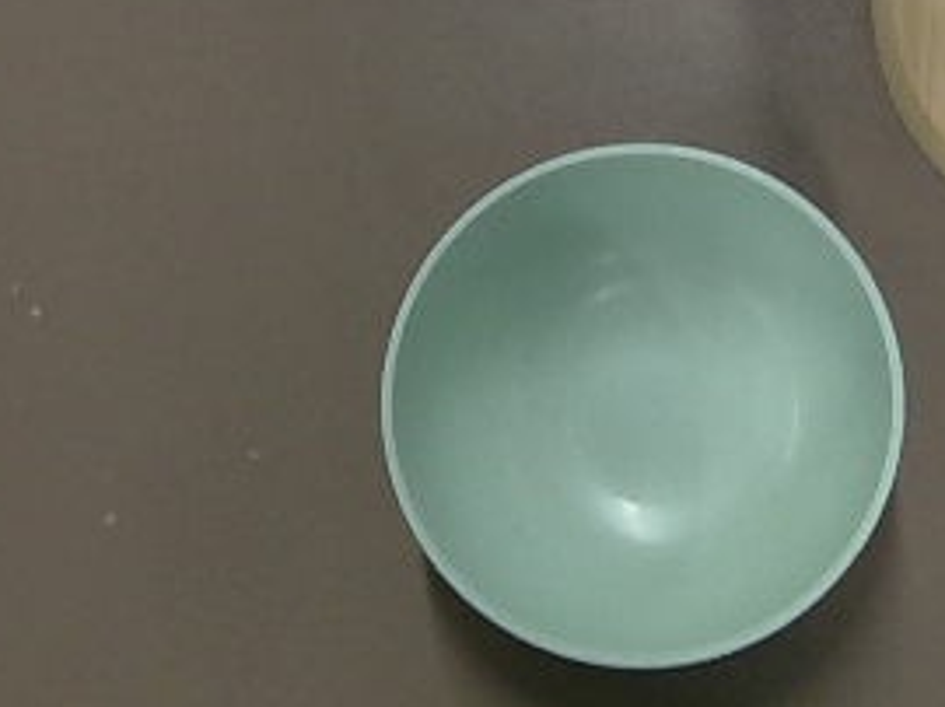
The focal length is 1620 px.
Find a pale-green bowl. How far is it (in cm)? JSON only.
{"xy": [642, 379], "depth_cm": 46.2}
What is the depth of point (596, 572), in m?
0.440
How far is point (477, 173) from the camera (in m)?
0.485
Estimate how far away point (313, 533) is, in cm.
47.2
